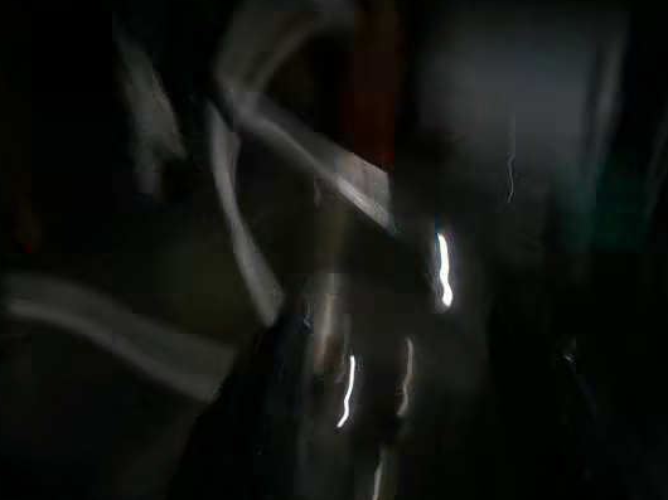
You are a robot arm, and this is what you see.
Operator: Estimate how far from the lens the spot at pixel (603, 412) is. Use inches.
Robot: I'd say 2.6 inches.
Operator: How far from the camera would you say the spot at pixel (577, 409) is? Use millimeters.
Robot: It's about 69 millimeters away.
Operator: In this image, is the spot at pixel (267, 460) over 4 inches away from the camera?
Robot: No
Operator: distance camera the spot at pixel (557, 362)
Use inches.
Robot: It's roughly 3.0 inches from the lens.
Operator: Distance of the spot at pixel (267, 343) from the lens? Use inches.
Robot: Roughly 3.3 inches.
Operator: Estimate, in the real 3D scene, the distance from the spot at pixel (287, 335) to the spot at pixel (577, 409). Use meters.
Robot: My estimate is 0.046 meters.
